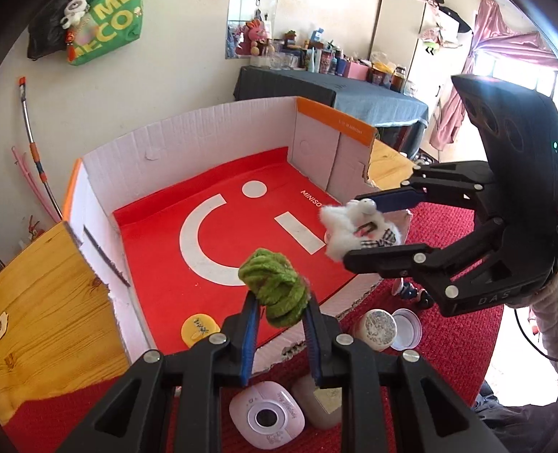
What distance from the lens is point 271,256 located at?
0.362 feet

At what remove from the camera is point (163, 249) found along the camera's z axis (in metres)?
0.21

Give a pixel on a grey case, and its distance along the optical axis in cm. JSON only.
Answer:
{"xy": [322, 403], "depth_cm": 11.5}

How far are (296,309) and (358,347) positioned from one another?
0.126 ft

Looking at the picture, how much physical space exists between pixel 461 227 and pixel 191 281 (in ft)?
1.35

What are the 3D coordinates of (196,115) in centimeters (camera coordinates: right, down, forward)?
(-9.1, -12.5, 21.3)

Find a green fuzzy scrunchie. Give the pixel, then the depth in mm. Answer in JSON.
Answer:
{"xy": [275, 286], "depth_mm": 100}

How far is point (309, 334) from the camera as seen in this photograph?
0.09m

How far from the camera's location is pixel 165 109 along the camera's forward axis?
91.6 centimetres

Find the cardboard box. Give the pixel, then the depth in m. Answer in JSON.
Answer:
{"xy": [194, 150], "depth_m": 0.236}

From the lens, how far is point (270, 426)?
3.87 inches

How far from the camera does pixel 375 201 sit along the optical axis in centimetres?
16.0

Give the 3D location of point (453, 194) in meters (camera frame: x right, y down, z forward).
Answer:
(0.129, -0.027, 0.127)

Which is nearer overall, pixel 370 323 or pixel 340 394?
pixel 340 394

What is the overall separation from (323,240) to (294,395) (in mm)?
156

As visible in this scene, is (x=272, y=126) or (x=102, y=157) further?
(x=272, y=126)

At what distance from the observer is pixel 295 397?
0.12 metres

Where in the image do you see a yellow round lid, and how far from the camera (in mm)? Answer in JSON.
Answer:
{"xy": [200, 328], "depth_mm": 144}

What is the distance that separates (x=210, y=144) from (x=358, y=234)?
201 mm

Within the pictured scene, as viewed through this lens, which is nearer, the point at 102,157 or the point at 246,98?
the point at 102,157

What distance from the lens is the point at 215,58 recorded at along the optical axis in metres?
0.88
